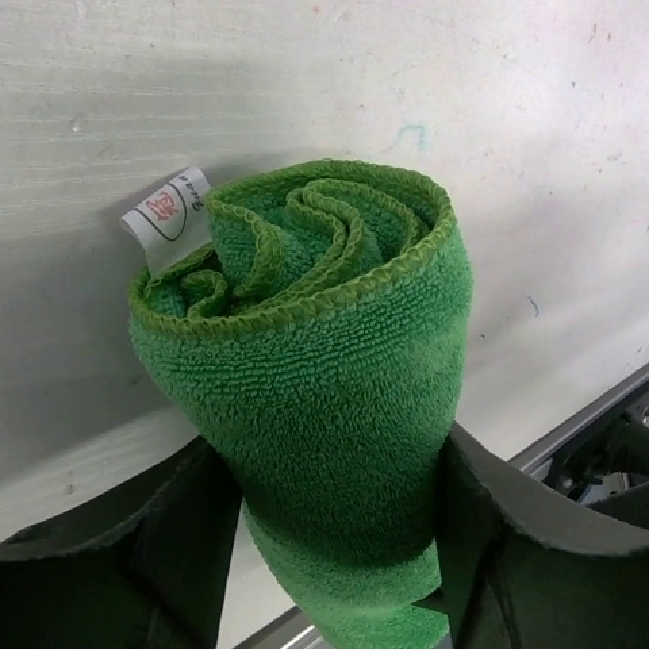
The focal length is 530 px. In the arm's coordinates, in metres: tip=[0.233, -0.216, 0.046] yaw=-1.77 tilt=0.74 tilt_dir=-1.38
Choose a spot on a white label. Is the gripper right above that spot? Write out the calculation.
White label: pixel (166, 223)
Going straight down, the gripper lands at: (264, 352)
Error right in the picture ≈ -0.025 m
Error up in the picture ≈ 0.054 m
Picture right, in the arm's axes = (cos(yaw), sin(yaw)) = (cos(-1.77), sin(-1.77)) = (-0.198, -0.980)
Picture up, in the arm's axes = (-sin(yaw), cos(yaw)) = (0.980, -0.198)
Move = error right * picture right + error up * picture up = -0.025 * (-0.198, -0.980) + 0.054 * (0.980, -0.198) = (0.058, 0.014) m
Target = tip + move = (0.233, -0.216) + (0.058, 0.014) = (0.291, -0.202) m
Distance to move = sqrt(0.058^2 + 0.014^2) = 0.060 m
Lined up (within 0.02 m)? 0.060 >= 0.02, so no
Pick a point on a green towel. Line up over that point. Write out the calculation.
Green towel: pixel (306, 338)
Going straight down, the gripper lands at: (264, 352)
Error right in the picture ≈ -0.029 m (measured in the arm's xy plane; from this camera angle, the point appears right of the landing spot)
Error up in the picture ≈ 0.055 m
Picture right, in the arm's axes = (cos(yaw), sin(yaw)) = (cos(-1.77), sin(-1.77)) = (-0.198, -0.980)
Picture up, in the arm's axes = (-sin(yaw), cos(yaw)) = (0.980, -0.198)
Move = error right * picture right + error up * picture up = -0.029 * (-0.198, -0.980) + 0.055 * (0.980, -0.198) = (0.060, 0.018) m
Target = tip + move = (0.233, -0.216) + (0.060, 0.018) = (0.293, -0.198) m
Distance to move = sqrt(0.060^2 + 0.018^2) = 0.063 m
Lined up before the move (within 0.02 m)? 0.063 >= 0.02, so no
